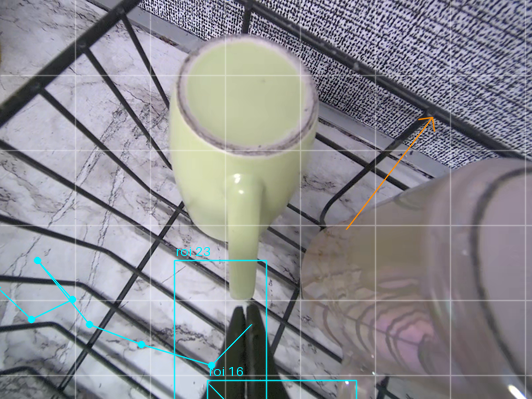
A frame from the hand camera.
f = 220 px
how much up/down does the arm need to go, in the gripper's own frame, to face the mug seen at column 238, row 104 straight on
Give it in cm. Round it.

Up 8 centimetres

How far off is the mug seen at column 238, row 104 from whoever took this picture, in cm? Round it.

8 centimetres

